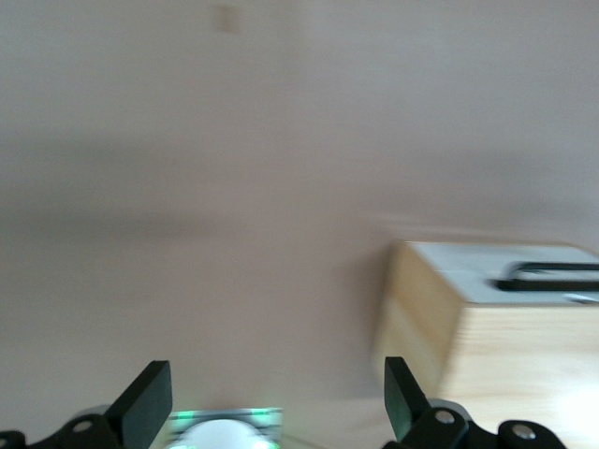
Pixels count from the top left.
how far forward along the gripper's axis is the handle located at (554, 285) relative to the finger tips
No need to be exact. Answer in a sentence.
Counting only the direction the gripper points, the handle located at (554, 285) is ahead of the jaw tips by 29 centimeters.

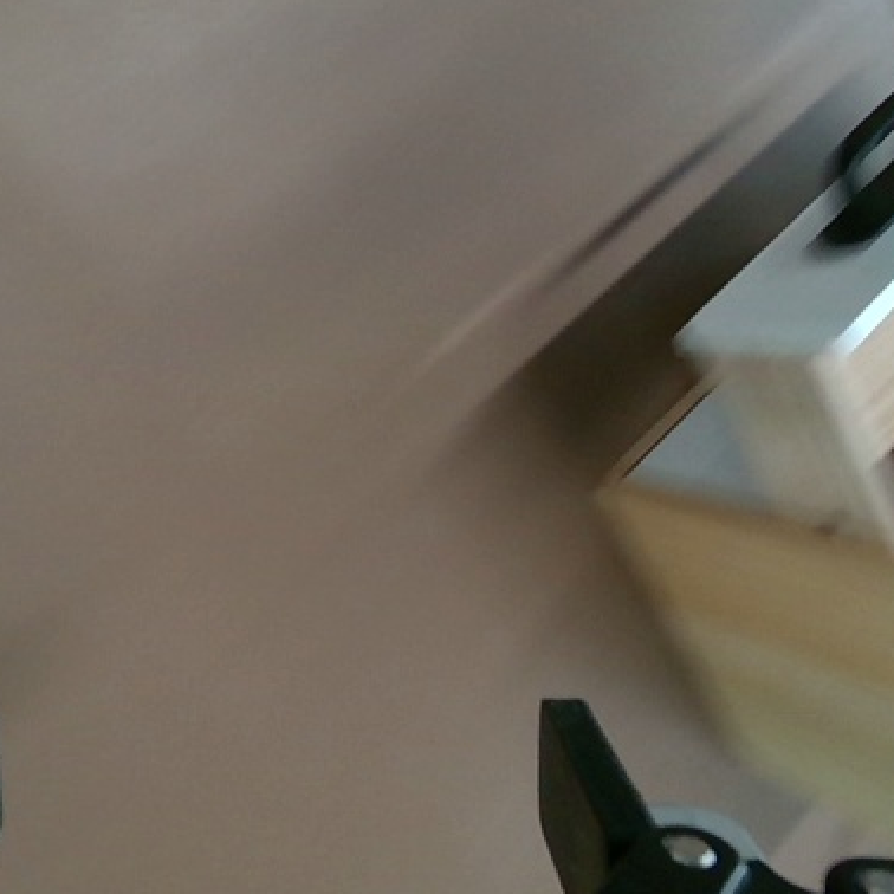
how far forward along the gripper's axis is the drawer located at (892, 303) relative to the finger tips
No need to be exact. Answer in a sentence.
Counting only the direction the gripper points, the drawer located at (892, 303) is ahead of the jaw tips by 19 centimeters.

